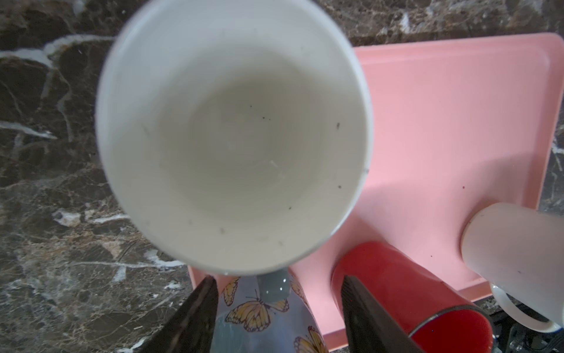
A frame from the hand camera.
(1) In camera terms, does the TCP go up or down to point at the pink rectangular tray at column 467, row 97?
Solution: Up
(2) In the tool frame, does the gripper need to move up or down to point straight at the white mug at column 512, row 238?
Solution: Down
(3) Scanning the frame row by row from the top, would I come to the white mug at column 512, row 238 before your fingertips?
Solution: Yes
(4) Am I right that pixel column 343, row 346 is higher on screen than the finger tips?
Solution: No
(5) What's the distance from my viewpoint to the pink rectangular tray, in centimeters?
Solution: Roughly 19.0 centimeters
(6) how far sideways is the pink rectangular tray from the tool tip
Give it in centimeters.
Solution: Right: 18.3 centimeters
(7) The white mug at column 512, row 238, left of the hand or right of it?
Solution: Right
